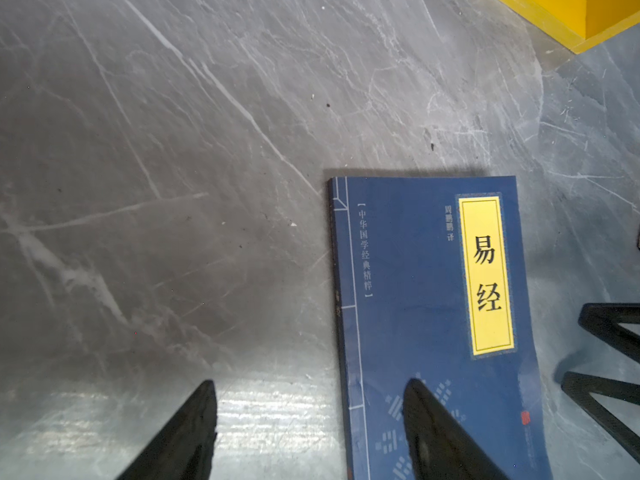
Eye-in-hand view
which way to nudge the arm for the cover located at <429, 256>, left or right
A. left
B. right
B.

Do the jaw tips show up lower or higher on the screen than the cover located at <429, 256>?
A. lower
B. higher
A.

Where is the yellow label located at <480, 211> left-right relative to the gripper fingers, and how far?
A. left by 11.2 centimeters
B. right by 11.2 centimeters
B.

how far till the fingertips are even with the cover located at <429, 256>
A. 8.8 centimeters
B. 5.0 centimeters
A.

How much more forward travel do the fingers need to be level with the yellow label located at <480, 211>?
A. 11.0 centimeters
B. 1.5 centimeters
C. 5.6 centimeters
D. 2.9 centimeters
A.

